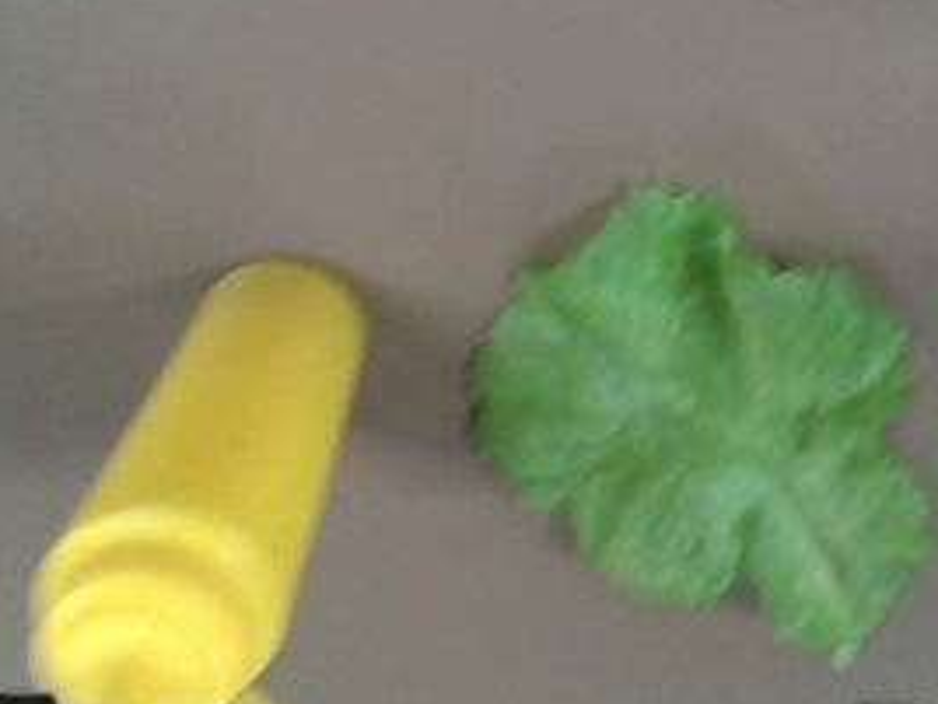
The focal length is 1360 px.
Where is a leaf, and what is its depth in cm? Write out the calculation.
Position in the image: (684, 394)
Edges: (510, 305), (927, 541)
Size in pixels = √((927 - 510)² + (541 - 305)²) = 479 px
True size ≈ 14.8 cm
Depth = focal length · true size / size in pixels = 1360 · 14.8 / 479 = 42.0 cm
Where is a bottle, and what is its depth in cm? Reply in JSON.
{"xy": [173, 576], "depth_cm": 25.4}
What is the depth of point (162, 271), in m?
0.38
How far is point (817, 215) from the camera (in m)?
0.38
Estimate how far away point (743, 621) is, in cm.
43.2
